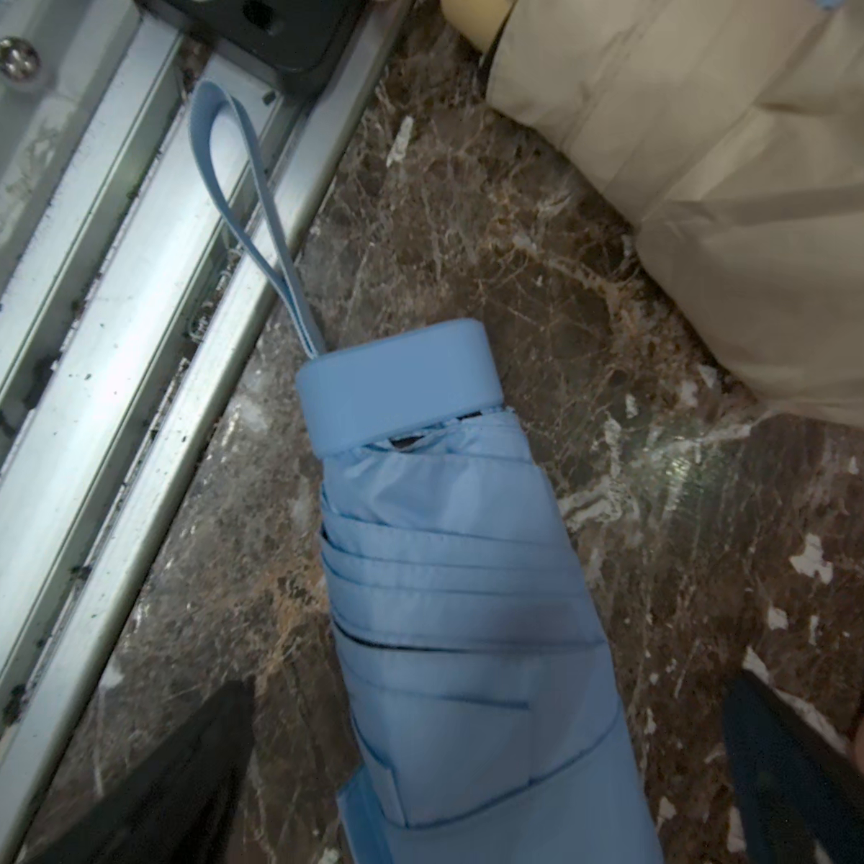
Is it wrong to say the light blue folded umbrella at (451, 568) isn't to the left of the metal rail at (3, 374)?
no
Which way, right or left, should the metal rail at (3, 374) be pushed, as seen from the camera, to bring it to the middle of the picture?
right
